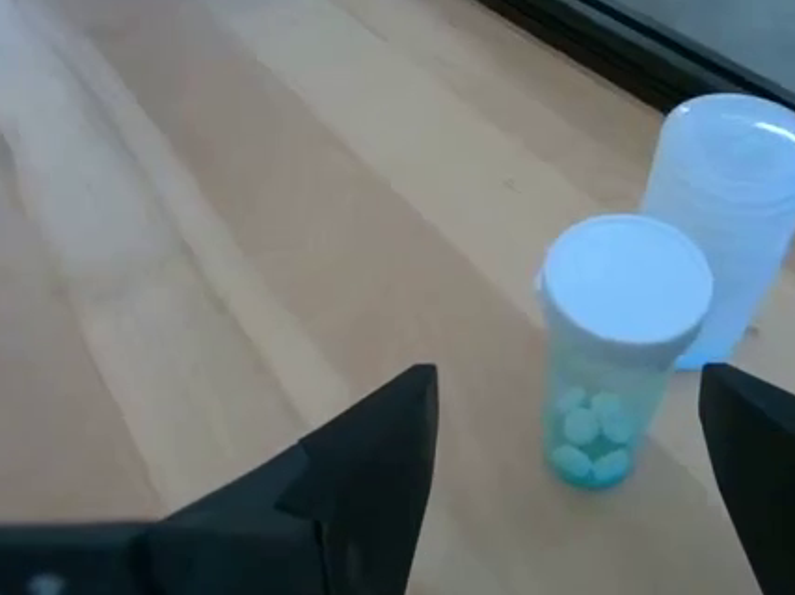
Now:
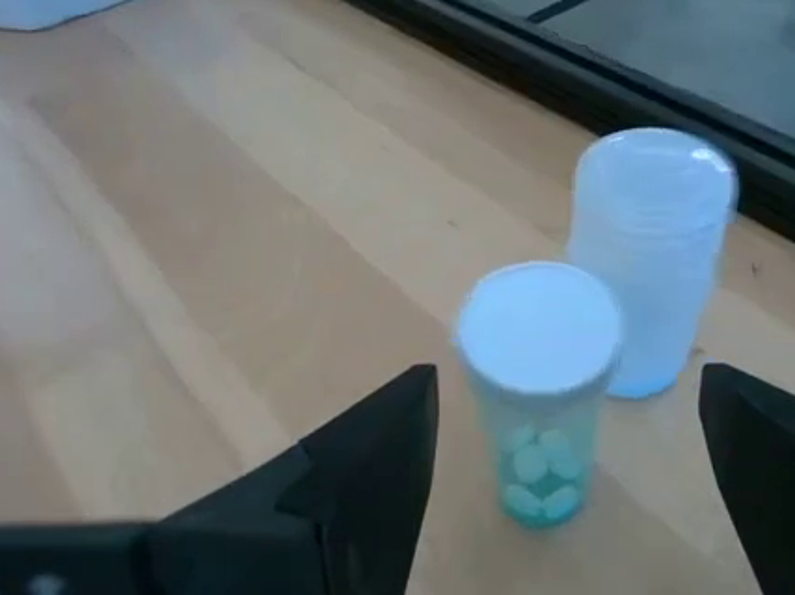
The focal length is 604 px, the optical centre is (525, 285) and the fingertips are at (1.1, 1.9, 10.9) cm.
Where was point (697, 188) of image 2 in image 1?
[784, 159]
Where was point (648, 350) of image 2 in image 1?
[718, 320]
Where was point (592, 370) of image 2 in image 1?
[679, 328]
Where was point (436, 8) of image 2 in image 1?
out of view
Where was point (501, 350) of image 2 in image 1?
[589, 297]
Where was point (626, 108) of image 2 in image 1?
[691, 83]
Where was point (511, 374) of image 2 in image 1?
[597, 321]
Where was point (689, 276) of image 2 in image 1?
[768, 247]
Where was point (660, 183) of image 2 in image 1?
[746, 150]
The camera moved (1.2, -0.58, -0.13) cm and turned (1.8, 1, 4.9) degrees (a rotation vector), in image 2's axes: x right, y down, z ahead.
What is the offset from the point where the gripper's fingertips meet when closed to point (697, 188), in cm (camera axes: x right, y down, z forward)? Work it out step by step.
In image 1: (784, 159)
Lens distortion: small
With the camera's turn undone = (784, 159) rotated by (-1.8, -1, -4.9) degrees = (759, 159)
Disparity in x = 759 - 697 = 62 px
Pixels from centre = 759 - 525 = 234 px
Depth = (focal length * move right - pixels from centre * move ahead) / disparity = (604 * 1.2 - 234 * (-0.13)) / 62 = (724.8 - (-30.42)) / 62 = 755.22 / 62 = 12.2 cm
Right of the camera = (x - centre x) * depth / focal length = (697 - 525) * 12.2 / 604 = 3.5 cm
Down from the camera = (y - centre y) * depth / focal length = (188 - 285) * 12.2 / 604 = -2.0 cm
Offset = (right, down, depth) - fingertips = (3.5, -2.0, 12.2) - (1.1, 1.9, 10.9) = (2.4, -3.9, 1.3) cm
Between the fingers? no
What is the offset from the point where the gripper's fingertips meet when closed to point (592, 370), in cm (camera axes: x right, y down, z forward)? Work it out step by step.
In image 1: (679, 328)
Lens distortion: small
With the camera's turn undone = (679, 328) rotated by (-1.8, -1, -4.9) degrees = (672, 334)
Disparity in x = 672 - 592 = 80 px
Pixels from centre = 672 - 525 = 147 px
Depth = (focal length * move right - pixels from centre * move ahead) / disparity = (604 * 1.2 - 147 * (-0.13)) / 80 = (724.8 - (-19.11)) / 80 = 743.91 / 80 = 9.3 cm
Right of the camera = (x - centre x) * depth / focal length = (592 - 525) * 9.3 / 604 = 1.0 cm
Down from the camera = (y - centre y) * depth / focal length = (370 - 285) * 9.3 / 604 = 1.3 cm
Offset = (right, down, depth) - fingertips = (1.0, 1.3, 9.3) - (1.1, 1.9, 10.9) = (-0.1, -0.6, -1.6) cm
Between the fingers? maybe
